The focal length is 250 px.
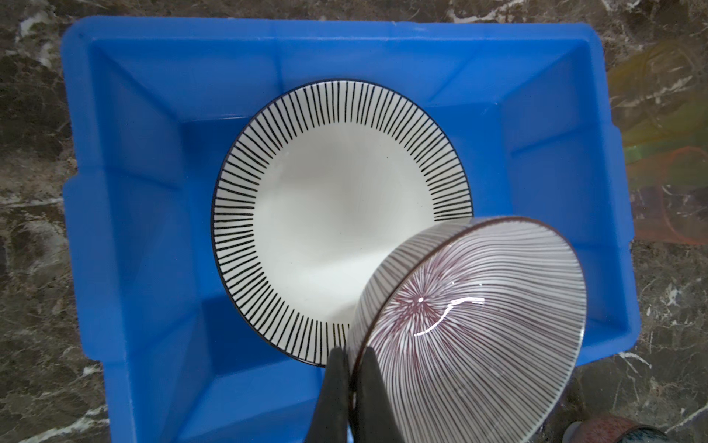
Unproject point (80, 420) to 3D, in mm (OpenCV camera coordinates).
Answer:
(-223, 153, 204)

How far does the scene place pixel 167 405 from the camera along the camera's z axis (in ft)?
0.51

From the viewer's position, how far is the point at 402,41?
16.8cm

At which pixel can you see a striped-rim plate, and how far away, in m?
(325, 207), 0.227 m

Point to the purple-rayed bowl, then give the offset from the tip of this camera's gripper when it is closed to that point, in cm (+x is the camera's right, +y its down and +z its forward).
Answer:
(479, 315), offset (7.3, -0.2, 4.6)

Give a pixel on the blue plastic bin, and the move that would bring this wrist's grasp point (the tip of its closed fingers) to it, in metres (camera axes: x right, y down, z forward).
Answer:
(153, 115), offset (-0.144, -0.124, 0.088)

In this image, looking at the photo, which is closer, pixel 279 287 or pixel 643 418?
pixel 279 287

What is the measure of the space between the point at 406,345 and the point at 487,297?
5.1cm

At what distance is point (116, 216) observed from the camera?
134mm

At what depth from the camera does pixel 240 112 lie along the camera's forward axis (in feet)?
0.73

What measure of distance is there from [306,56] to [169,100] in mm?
112

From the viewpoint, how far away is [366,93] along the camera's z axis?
19.8 centimetres

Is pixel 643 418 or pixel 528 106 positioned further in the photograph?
pixel 643 418

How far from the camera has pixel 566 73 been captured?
21.5 cm

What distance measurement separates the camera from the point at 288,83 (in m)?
0.19

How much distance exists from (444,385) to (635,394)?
0.39m

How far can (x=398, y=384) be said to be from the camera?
0.13m

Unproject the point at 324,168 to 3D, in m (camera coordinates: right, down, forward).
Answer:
(-0.024, -0.045, 0.223)

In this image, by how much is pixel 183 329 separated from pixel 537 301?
230 millimetres

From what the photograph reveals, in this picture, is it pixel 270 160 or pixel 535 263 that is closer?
pixel 535 263
